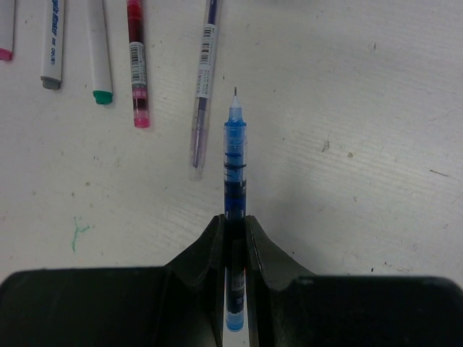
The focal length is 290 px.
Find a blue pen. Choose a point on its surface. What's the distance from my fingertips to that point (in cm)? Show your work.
Where the fingertips would meet: pixel (234, 212), depth ≈ 14.9 cm
Blue pen: pixel (235, 142), depth ≈ 11.2 cm
Forward = object depth − fingertip depth = 11.2 − 14.9 = -3.7 cm
Right of the fingertips ≈ 0.1 cm
Down from the fingertips ≈ -3.2 cm
Total distance = √(forward² + right² + down²) = √((-3.7)² + 0.1² + (-3.2)²) = 4.9 cm
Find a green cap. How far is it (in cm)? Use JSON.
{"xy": [103, 97], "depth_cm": 20.2}
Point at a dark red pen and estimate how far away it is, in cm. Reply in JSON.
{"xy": [137, 24], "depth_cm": 19.8}
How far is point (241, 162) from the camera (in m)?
0.116
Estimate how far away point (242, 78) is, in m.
0.186
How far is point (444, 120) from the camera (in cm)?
15.9
